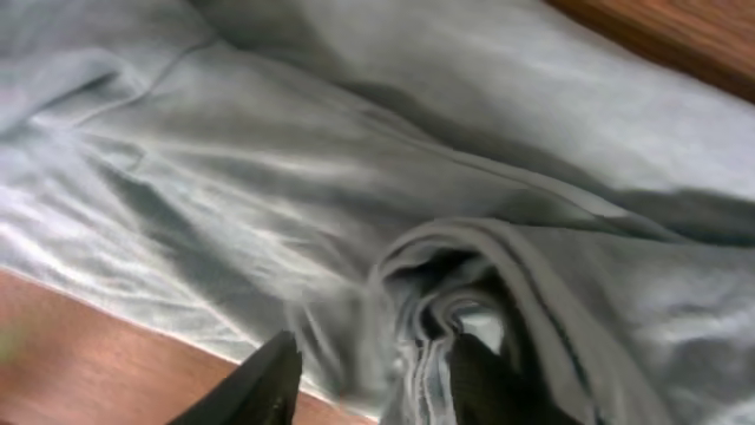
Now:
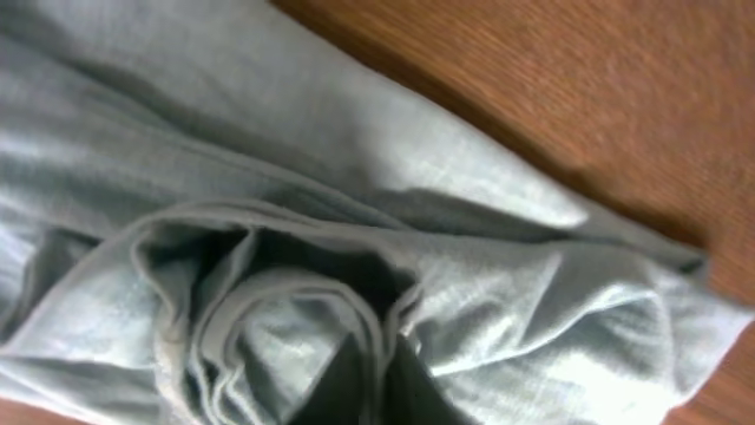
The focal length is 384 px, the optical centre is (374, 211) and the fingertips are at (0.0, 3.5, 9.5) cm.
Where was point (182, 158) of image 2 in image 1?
[454, 170]
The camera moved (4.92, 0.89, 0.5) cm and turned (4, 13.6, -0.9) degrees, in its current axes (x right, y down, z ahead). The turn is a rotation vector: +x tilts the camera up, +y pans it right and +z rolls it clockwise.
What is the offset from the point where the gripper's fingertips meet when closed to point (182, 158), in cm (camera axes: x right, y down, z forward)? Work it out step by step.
Same point in image 1: (454, 170)
Lens distortion: small
With the camera's turn undone = (454, 170) rotated by (-4, -13.6, 0.9) degrees = (362, 198)
Shift in x = 362 - 182 = 180 px
Pixels from centre = 362 - 374 = -12 px
Depth = (focal length * move right - pixels from centre * move ahead) / shift = (384 * 4.92 - (-12) * 0.5) / 180 = (1889.28 - (-6)) / 180 = 1895.28 / 180 = 10.5 cm
Right of the camera = (x - centre x) * depth / focal length = (182 - 374) * 10.5 / 384 = -5.2 cm
Down from the camera = (y - centre y) * depth / focal length = (158 - 211) * 10.5 / 384 = -1.4 cm
Offset = (right, down, depth) - fingertips = (-5.2, -1.4, 10.5) - (0.0, 3.5, 9.5) = (-5.2, -4.9, 1.0) cm
Between the fingers? no
